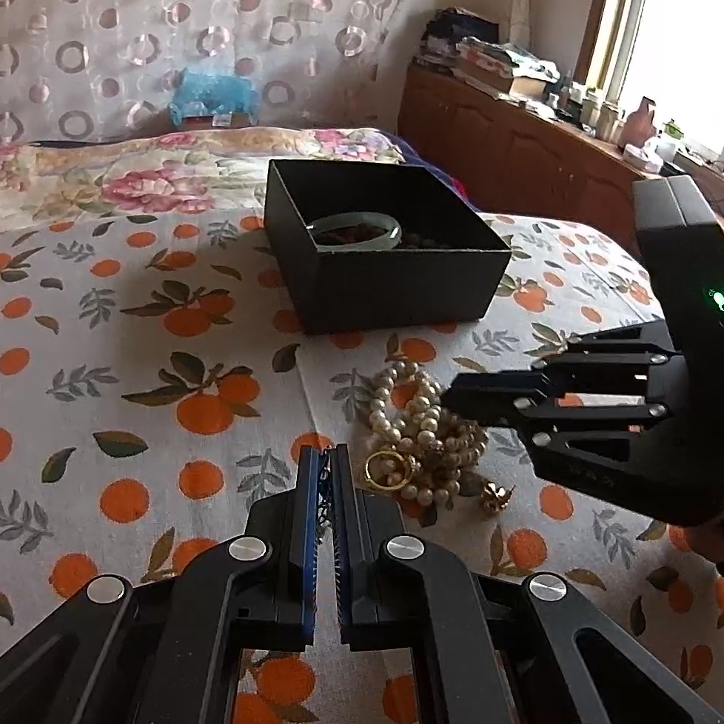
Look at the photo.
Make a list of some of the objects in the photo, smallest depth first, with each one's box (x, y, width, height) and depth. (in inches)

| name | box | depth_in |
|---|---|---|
| pearl necklace | [366, 362, 122, 145] | 7.7 |
| black box | [265, 159, 246, 175] | 9.5 |
| pink bottle | [617, 97, 40, 53] | 46.9 |
| blue plastic bag | [170, 71, 88, 54] | 68.4 |

